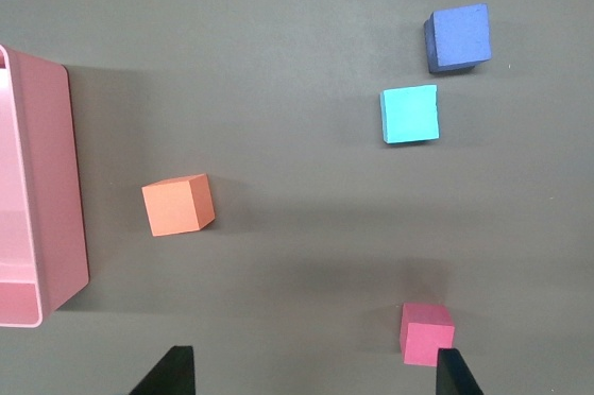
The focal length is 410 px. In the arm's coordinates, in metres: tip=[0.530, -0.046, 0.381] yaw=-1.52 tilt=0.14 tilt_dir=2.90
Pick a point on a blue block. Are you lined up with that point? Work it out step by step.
Blue block: at (409, 107)
Where the gripper would land: (347, 183)
Gap right in the image ≈ 0.073 m
Gap up in the image ≈ 0.096 m
Image right, in the arm's axes = (cos(yaw), sin(yaw)) = (cos(-1.52), sin(-1.52)) = (0.051, -0.999)
Image up, in the arm's axes = (-sin(yaw), cos(yaw)) = (0.999, 0.051)
Move = gap right · image right + gap up · image up = 0.073 · (0.051, -0.999) + 0.096 · (0.999, 0.051) = (0.100, -0.068) m
New position = tip + move = (0.530, -0.046) + (0.100, -0.068) = (0.630, -0.114) m
Distance to move = √(0.100² + (-0.068)²) = 0.121 m
Lined up (within 0.02 m)? 0.121 ≥ 0.02, so no
